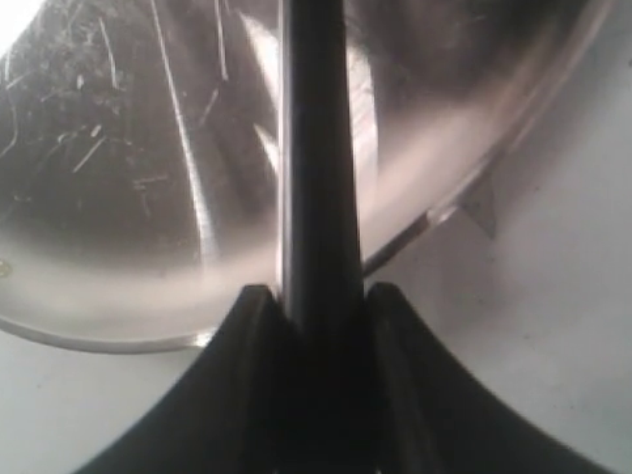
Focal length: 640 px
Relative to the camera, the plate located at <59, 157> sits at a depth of 0.177 meters.
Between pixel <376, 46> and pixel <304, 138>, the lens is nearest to pixel <304, 138>.
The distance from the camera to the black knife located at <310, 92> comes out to 0.115 meters.
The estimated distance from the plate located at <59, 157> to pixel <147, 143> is 0.029 meters.
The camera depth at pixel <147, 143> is 0.166 meters.
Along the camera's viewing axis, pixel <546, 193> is 0.133 meters out.
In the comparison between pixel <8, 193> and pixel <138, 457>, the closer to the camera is pixel <138, 457>.
